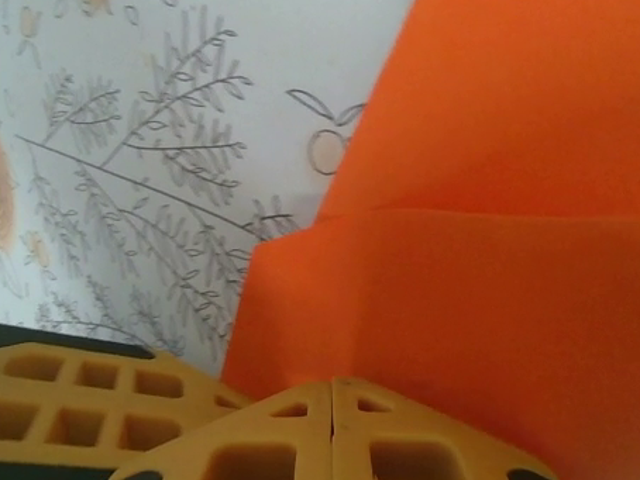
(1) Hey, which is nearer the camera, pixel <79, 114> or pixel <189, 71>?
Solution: Pixel <189, 71>
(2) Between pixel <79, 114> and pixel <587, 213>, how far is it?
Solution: About 142 mm
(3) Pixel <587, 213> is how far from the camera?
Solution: About 64 mm
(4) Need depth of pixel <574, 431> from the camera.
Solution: About 68 mm
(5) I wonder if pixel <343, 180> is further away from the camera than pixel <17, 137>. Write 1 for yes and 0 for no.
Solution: 0
